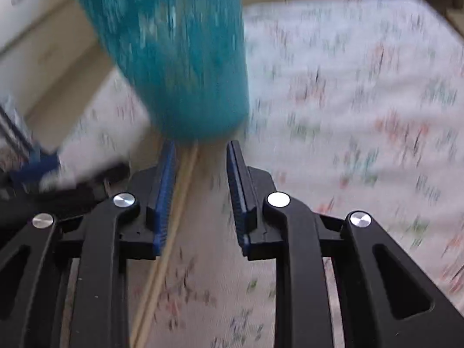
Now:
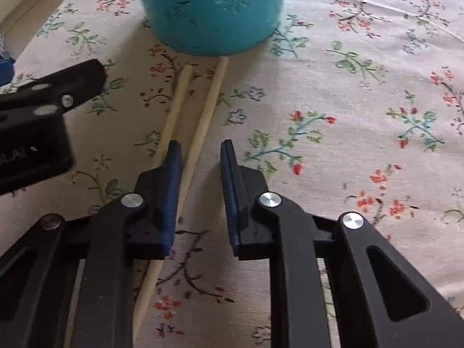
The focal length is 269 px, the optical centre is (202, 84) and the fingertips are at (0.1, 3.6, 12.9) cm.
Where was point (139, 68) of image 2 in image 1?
[150, 159]
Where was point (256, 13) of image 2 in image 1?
[227, 106]
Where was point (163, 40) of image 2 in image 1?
[163, 135]
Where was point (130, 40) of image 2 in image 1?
[143, 139]
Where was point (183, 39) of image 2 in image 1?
[177, 135]
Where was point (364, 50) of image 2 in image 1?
[315, 117]
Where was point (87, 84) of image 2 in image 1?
[115, 171]
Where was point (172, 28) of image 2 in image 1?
[167, 125]
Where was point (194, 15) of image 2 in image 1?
[181, 115]
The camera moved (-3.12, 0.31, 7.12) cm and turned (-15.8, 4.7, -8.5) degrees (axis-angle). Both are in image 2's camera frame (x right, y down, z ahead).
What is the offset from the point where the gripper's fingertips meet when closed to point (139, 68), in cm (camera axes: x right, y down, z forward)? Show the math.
In image 1: (150, 159)
Lens distortion: too large to triangulate
Estimated depth ≈ 17.1 cm
Right of the camera = (x − centre x) × depth / focal length = (139 − 202) × 17.1 / 269 = -4.0 cm
Down from the camera = (y − centre y) × depth / focal length = (68 − 84) × 17.1 / 269 = -1.0 cm
Offset = (right, down, depth) − fingertips = (-4.0, -1.0, 17.1) − (0.1, 3.6, 12.9) = (-4.1, -4.6, 4.2) cm
Between the fingers? no
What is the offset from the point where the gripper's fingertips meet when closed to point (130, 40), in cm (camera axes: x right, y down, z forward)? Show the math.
In image 1: (143, 139)
Lens distortion: too large to triangulate
Estimated depth ≈ 18.9 cm
Right of the camera ≈ -5.2 cm
Down from the camera ≈ -3.2 cm
Offset = (right, down, depth) − fingertips = (-5.2, -3.2, 18.9) − (0.1, 3.6, 12.9) = (-5.3, -6.8, 6.0) cm
Between the fingers? no
